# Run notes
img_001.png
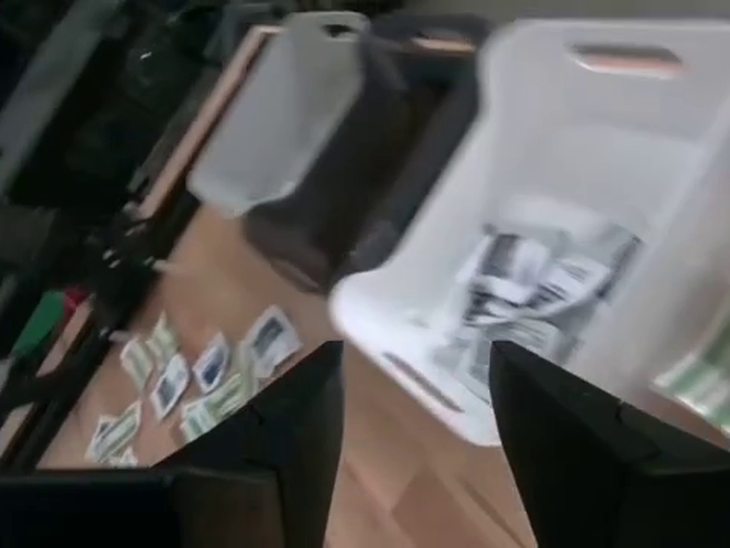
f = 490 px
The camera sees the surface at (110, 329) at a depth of 0.625 meters.
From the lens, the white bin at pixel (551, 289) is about 0.262 meters away.
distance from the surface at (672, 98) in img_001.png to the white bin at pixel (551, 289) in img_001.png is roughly 0.111 meters
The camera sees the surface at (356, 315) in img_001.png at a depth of 0.270 meters.
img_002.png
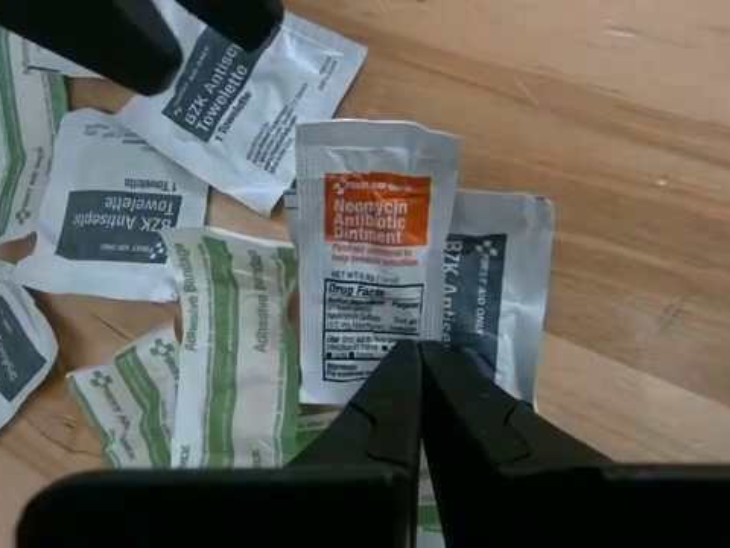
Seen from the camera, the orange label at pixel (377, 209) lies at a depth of 0.100 meters.
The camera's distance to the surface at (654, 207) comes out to 0.097 meters.
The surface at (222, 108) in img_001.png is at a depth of 0.682 meters.
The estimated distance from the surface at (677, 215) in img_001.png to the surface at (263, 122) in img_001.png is 0.410 meters.
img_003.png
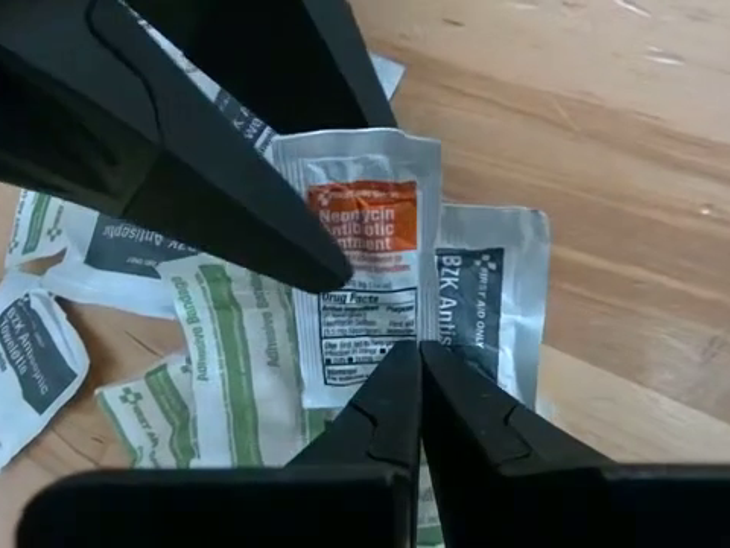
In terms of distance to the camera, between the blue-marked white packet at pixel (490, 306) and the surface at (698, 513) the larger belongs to the blue-marked white packet at pixel (490, 306).
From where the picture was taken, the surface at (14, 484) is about 0.151 meters away.
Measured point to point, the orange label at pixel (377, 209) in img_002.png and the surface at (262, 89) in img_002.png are 0.052 meters apart.
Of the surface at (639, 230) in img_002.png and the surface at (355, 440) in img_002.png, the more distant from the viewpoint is the surface at (639, 230) in img_002.png.
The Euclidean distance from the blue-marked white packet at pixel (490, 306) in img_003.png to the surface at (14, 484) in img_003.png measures 0.153 meters.
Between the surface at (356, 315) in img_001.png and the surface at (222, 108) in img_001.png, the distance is 0.519 meters.
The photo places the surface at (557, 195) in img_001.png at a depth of 0.294 meters.
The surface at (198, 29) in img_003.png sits 0.098 meters from the camera.
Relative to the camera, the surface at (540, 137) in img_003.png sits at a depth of 0.107 meters.
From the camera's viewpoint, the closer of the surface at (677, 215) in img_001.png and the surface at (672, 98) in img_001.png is the surface at (677, 215) in img_001.png.
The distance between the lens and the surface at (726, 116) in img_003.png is 0.095 meters.
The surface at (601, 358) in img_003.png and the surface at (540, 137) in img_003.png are 0.049 meters apart.
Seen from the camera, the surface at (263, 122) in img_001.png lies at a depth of 0.498 meters.
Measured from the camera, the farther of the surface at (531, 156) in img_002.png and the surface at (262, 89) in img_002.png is the surface at (262, 89) in img_002.png.
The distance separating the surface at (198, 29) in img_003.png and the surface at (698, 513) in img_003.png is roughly 0.108 meters.
